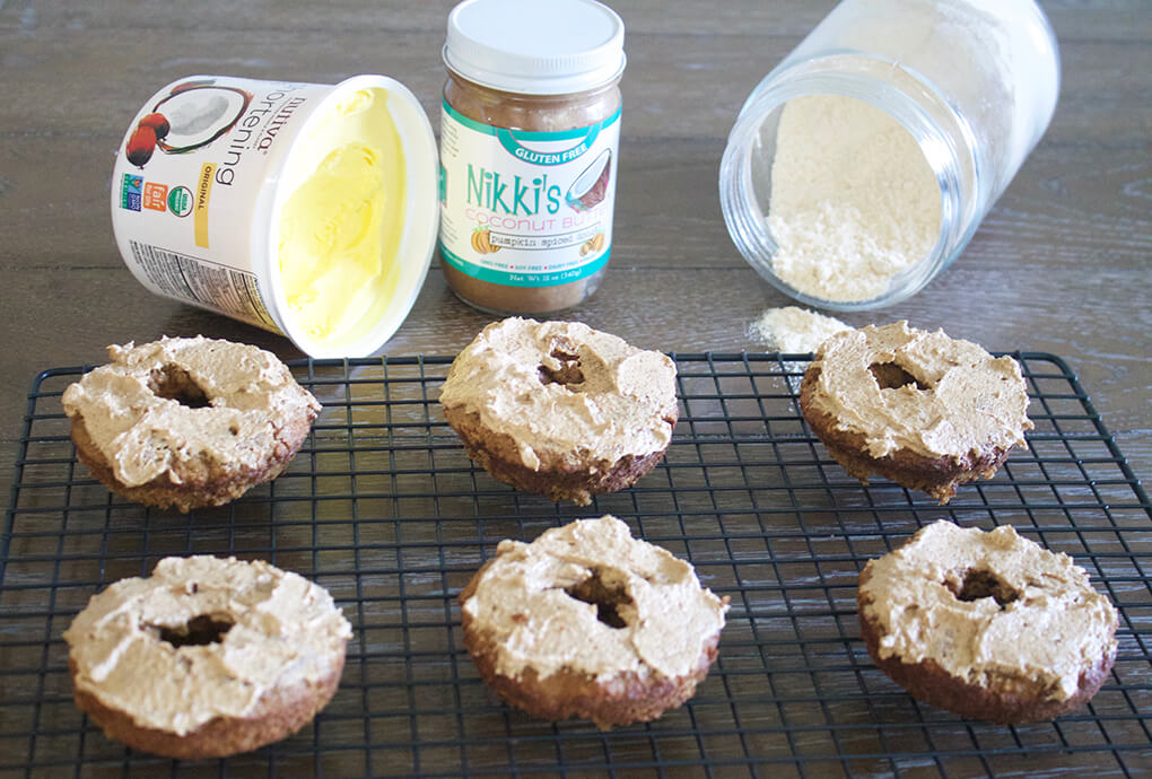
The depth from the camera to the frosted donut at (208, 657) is 46.7 cm.
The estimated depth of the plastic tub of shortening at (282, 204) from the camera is 58.4 cm.
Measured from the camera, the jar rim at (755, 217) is 69.0 cm away.
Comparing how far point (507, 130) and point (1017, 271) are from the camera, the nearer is point (507, 130).
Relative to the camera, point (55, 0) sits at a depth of 82.4 cm.
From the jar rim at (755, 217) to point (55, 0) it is 36.5 cm.
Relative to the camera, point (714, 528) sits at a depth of 55.4 cm.
